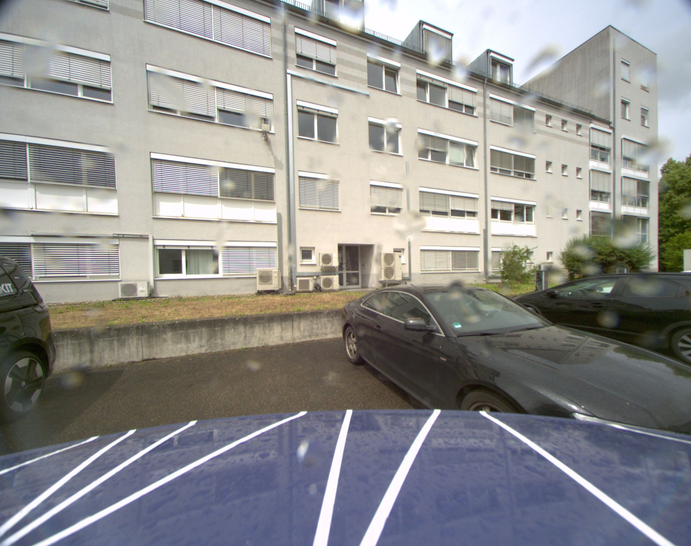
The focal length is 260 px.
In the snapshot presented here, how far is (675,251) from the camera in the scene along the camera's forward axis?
18.7 m

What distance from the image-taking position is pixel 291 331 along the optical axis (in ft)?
18.5

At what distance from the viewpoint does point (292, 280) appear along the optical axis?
11046 mm

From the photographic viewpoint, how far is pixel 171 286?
954 centimetres

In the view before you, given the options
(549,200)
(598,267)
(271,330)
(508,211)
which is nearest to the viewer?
(271,330)

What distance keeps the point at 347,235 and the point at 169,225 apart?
688 cm

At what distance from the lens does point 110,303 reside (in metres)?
8.89

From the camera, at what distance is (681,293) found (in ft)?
13.1

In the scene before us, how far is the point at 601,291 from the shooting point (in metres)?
5.96

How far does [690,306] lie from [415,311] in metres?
4.64

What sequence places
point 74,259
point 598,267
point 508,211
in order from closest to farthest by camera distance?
point 74,259, point 598,267, point 508,211

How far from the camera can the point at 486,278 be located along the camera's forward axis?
1508 centimetres

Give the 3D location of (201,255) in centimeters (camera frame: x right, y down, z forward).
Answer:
(-558, -66, 1025)

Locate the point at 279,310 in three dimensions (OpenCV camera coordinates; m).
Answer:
(-1.78, 1.01, 7.04)

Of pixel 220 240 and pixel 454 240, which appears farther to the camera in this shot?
pixel 454 240

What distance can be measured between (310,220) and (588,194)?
21.2 meters

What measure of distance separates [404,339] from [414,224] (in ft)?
38.2

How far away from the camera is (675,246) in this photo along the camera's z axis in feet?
60.6

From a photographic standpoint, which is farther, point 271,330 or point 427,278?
point 427,278

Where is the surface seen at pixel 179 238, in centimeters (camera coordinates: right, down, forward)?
(-605, -126, 964)

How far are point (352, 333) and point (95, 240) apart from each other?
9783 millimetres

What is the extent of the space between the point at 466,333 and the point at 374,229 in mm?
9076
